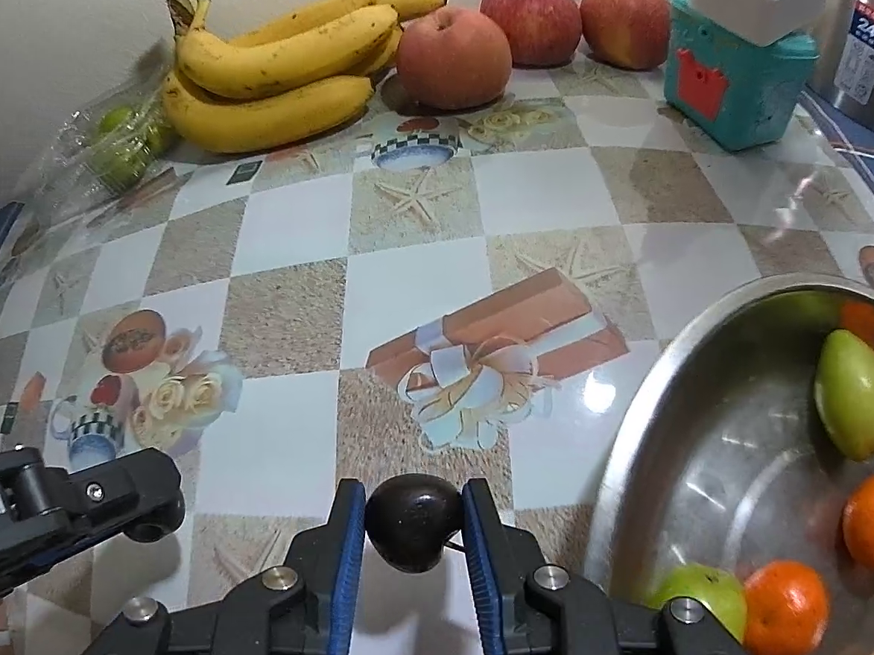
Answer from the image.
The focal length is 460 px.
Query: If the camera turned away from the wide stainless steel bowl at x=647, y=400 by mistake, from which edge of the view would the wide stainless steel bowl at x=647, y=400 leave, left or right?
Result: right
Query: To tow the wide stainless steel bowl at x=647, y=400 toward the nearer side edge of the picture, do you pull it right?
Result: yes
